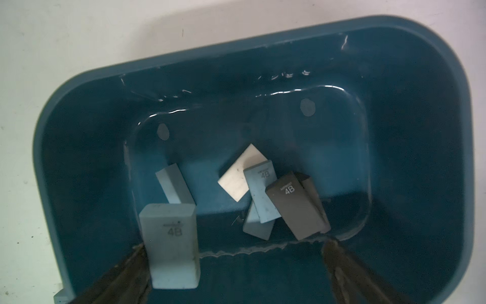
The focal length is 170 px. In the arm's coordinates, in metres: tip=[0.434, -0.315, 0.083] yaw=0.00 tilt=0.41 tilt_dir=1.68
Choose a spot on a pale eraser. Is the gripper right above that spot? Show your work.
Pale eraser: pixel (260, 230)
Where the gripper would land: (244, 201)
Gap right in the picture: about 0.016 m
Gap up in the picture: about -0.023 m
Picture right, in the arm's axes = (cos(yaw), sin(yaw)) = (cos(0.00), sin(0.00)) = (1.000, 0.000)
Picture up, in the arm's axes = (-sin(yaw), cos(yaw)) = (0.000, 1.000)
Move = gap right * picture right + gap up * picture up = 0.016 * (1.000, 0.000) + (-0.023) * (0.000, 1.000) = (0.016, -0.023) m
New position = tip + move = (0.434, -0.315) + (0.016, -0.023) = (0.450, -0.338) m
Length of the move = sqrt(0.016^2 + (-0.023)^2) = 0.028 m
Lined up (within 0.02 m)? 0.028 >= 0.02, so no
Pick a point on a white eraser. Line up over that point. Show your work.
White eraser: pixel (231, 181)
Where the gripper would land: (244, 201)
Gap right in the picture: about -0.010 m
Gap up in the picture: about 0.021 m
Picture right, in the arm's axes = (cos(yaw), sin(yaw)) = (cos(0.00), sin(0.00)) = (1.000, 0.000)
Picture up, in the arm's axes = (-sin(yaw), cos(yaw)) = (0.000, 1.000)
Move = gap right * picture right + gap up * picture up = -0.010 * (1.000, 0.000) + 0.021 * (0.000, 1.000) = (-0.010, 0.021) m
New position = tip + move = (0.434, -0.315) + (-0.010, 0.021) = (0.424, -0.294) m
Length of the move = sqrt((-0.010)^2 + 0.021^2) = 0.023 m
Lined up already (within 0.02 m)? 0.023 >= 0.02, so no
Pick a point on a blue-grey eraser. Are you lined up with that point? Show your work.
Blue-grey eraser: pixel (260, 176)
Where the gripper would land: (244, 201)
Gap right in the picture: about 0.015 m
Gap up in the picture: about 0.027 m
Picture right, in the arm's axes = (cos(yaw), sin(yaw)) = (cos(0.00), sin(0.00)) = (1.000, 0.000)
Picture up, in the arm's axes = (-sin(yaw), cos(yaw)) = (0.000, 1.000)
Move = gap right * picture right + gap up * picture up = 0.015 * (1.000, 0.000) + 0.027 * (0.000, 1.000) = (0.015, 0.027) m
New position = tip + move = (0.434, -0.315) + (0.015, 0.027) = (0.449, -0.288) m
Length of the move = sqrt(0.015^2 + 0.027^2) = 0.031 m
Lined up (within 0.02 m)? 0.031 >= 0.02, so no
